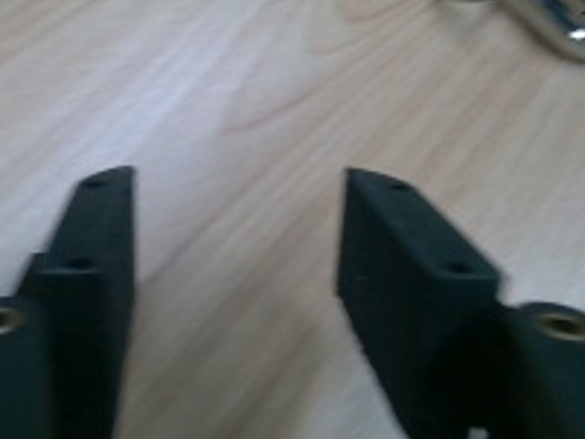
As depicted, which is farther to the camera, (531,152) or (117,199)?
(531,152)

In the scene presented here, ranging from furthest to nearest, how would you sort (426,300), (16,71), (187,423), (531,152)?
(531,152) > (16,71) > (187,423) > (426,300)

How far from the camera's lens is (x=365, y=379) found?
11.7 cm

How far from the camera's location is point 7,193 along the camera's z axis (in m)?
0.115

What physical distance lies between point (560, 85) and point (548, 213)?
37 millimetres

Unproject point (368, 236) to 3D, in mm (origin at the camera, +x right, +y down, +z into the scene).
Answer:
(10, 2, 91)

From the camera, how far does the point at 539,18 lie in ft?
0.541

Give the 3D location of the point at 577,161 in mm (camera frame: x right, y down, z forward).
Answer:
(62, -13, 152)

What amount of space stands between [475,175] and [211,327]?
0.067 meters

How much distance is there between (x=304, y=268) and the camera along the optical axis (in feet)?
0.405

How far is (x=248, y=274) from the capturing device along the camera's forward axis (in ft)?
0.393

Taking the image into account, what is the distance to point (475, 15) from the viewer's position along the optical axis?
0.547 ft

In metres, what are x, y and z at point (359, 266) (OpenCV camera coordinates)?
(0.009, 0.007, 0.094)

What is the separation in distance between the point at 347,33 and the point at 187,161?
0.178 feet

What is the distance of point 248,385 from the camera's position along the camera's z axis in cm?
11.1

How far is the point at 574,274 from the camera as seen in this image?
137 millimetres

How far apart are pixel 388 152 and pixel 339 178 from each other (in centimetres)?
1.4

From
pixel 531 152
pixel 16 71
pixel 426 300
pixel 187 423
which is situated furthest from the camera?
pixel 531 152

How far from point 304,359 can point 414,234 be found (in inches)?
1.66

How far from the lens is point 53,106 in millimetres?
126

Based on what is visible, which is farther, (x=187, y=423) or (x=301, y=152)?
(x=301, y=152)

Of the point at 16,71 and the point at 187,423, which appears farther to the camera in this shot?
the point at 16,71

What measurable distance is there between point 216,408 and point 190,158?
50 millimetres
